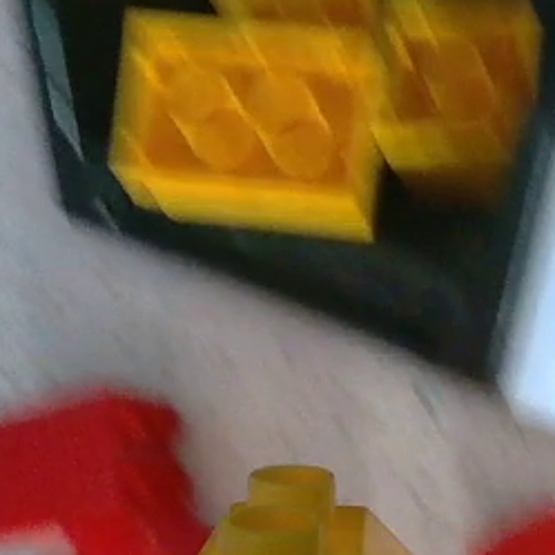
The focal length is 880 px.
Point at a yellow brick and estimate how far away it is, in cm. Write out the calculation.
Position in the image: (239, 117)
Edges: (238, 223), (258, 24)
Size in the image = √((258 - 238)² + (223 - 24)²) = 200 px
True size ≈ 4.1 cm
Distance = focal length × true size / size in the image = 880 × 4.1 / 200 = 18.0 cm
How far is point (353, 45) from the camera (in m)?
0.176
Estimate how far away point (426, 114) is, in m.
0.188
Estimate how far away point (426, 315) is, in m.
0.183
